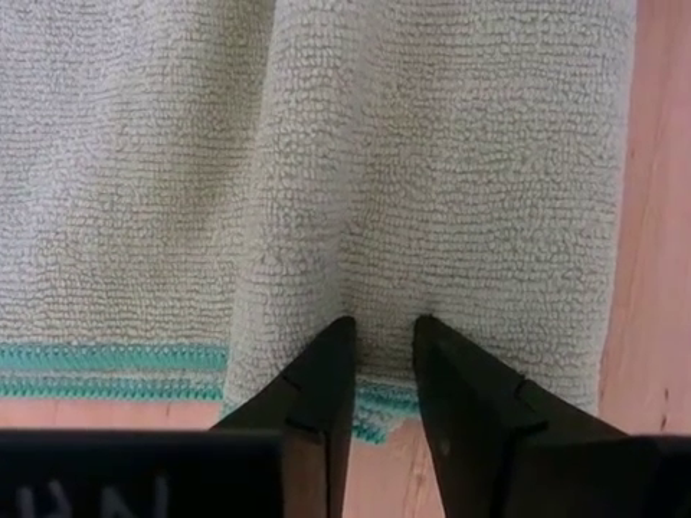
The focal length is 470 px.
**how far is it the point at (431, 98) to the point at (195, 380)
(in m) Number only.**
0.09

**camera to the point at (688, 87) distance pls
(in m) Number only.**
0.12

**Tell me the distance from the viewpoint to the point at (431, 98). (in m) Number only.**
0.11

**Checking: how far is the point at (339, 189) from my camera right now (m)? Number only.**
0.11

**What's the camera depth reading for the point at (79, 363) (m)? Number only.**
0.12

**Estimate how far from the lens the point at (195, 380) is. (in m) Number only.**
0.12

